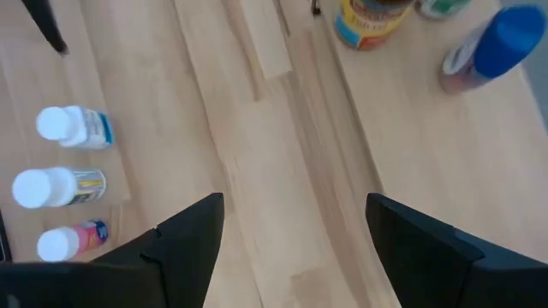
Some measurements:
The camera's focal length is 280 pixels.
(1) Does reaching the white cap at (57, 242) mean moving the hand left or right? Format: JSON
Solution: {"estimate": "left"}
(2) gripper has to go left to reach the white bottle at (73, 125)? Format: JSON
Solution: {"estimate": true}
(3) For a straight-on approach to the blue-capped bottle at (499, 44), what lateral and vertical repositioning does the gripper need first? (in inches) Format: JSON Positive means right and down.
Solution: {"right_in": 7.5, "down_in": -2.5}
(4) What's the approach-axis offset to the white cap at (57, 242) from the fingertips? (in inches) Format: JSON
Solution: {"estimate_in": 6.6}
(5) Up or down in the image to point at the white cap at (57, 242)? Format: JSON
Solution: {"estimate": "down"}
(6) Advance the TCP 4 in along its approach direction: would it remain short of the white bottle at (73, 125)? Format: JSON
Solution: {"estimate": true}
